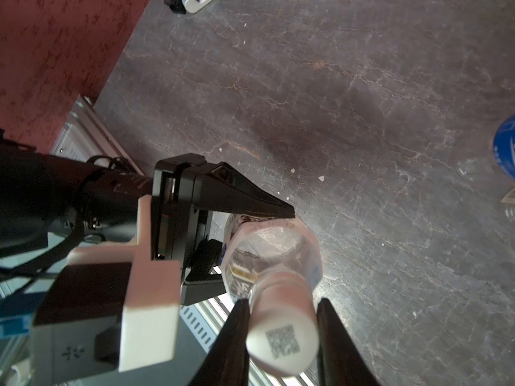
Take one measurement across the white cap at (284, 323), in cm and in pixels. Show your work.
Physical size: about 2.6 cm
Endpoints: (248, 323), (316, 323)
Size in pixels = 316 - 248 = 68 px
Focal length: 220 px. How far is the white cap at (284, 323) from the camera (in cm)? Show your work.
Distance = focal length * physical size / size in pixels = 220 * 2.6 / 68 = 8.4 cm
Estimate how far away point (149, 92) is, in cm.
45.3
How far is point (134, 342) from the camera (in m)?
0.084
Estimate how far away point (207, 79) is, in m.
0.409
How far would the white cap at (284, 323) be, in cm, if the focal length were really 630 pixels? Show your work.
Distance = focal length * physical size / size in pixels = 630 * 2.6 / 68 = 24.1 cm
